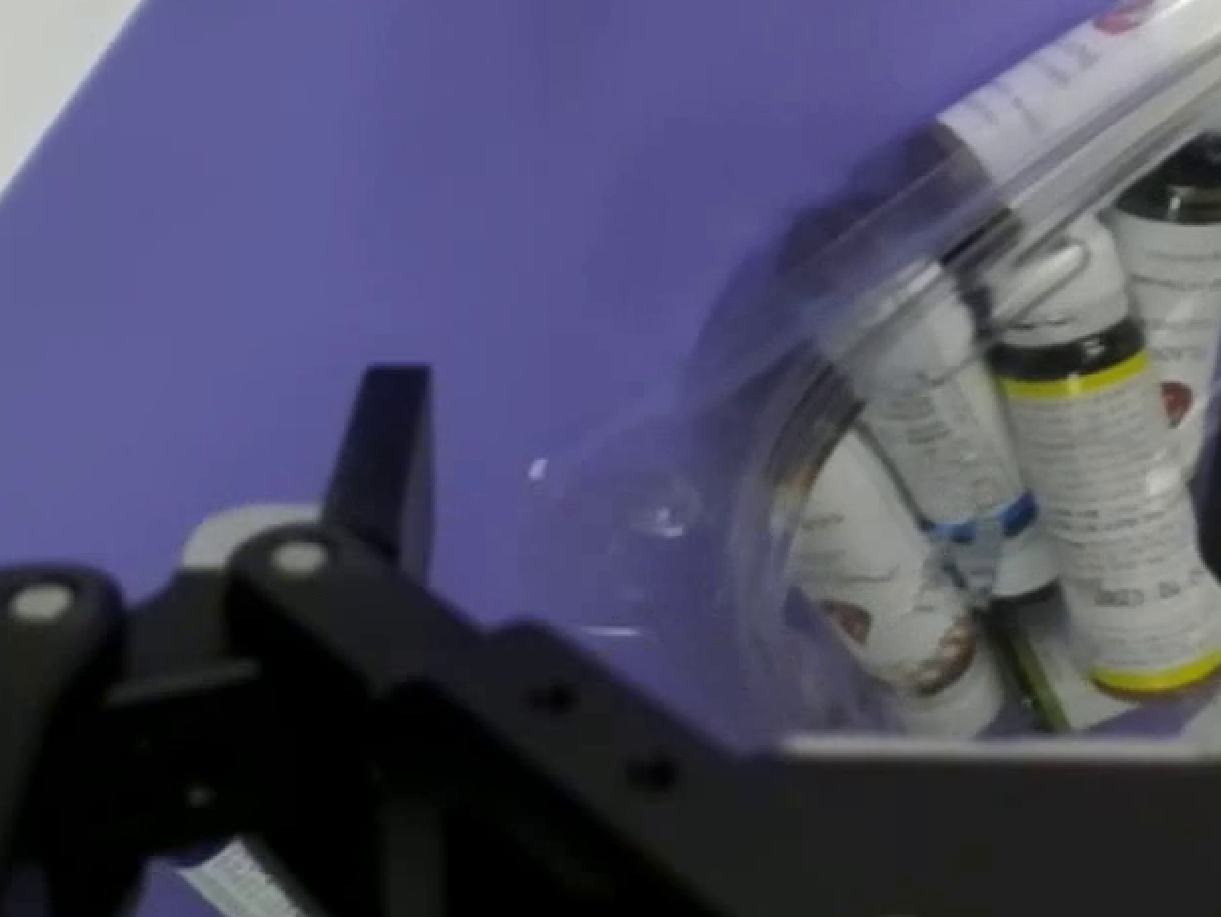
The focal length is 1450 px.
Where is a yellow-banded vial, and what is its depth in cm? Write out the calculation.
Pixel: (1071, 360)
Edge pixels: (1038, 257), (1171, 690)
Size in the image = sqrt((1171 - 1038)^2 + (690 - 257)^2) = 453 px
Real size ≈ 7.7 cm
Distance from the camera = focal length * real size / size in the image = 1450 * 7.7 / 453 = 24.6 cm
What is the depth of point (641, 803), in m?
0.082
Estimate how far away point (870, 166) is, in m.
0.246
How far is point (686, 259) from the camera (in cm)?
24.7
